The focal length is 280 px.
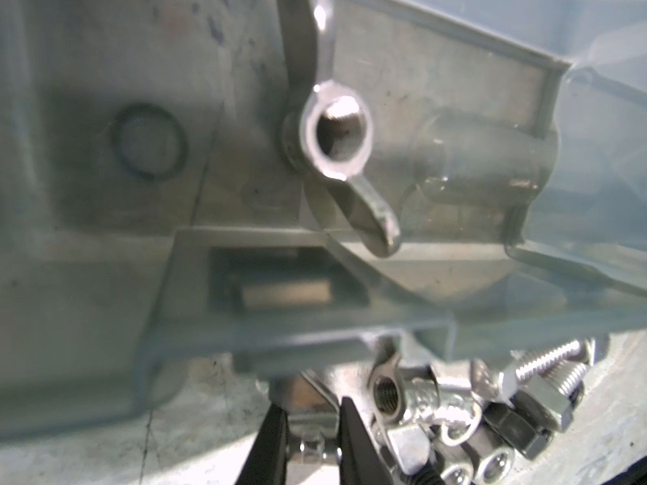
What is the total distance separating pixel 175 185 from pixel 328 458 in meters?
0.084

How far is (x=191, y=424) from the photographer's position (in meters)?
0.083

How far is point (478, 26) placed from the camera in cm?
8.0

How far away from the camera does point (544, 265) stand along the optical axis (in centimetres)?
9.6

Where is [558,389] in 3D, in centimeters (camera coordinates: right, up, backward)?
(10.2, -6.0, -12.5)

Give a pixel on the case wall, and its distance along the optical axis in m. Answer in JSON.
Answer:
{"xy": [91, 211], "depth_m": 0.059}

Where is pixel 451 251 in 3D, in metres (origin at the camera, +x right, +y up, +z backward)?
(0.046, -0.003, -0.104)

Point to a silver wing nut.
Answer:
[339, 141]

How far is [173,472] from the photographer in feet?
0.279

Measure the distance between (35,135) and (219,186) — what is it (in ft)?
0.118

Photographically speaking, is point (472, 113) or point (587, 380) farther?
point (587, 380)

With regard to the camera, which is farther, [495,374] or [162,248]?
[495,374]

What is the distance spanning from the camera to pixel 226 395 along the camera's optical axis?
8.5 centimetres

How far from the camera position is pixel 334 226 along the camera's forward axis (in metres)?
0.083

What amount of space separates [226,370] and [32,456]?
5.3cm

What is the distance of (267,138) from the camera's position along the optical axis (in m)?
0.070

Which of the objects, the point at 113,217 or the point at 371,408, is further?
the point at 371,408

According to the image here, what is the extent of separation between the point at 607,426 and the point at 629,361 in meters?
0.052

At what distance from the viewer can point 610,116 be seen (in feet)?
0.372
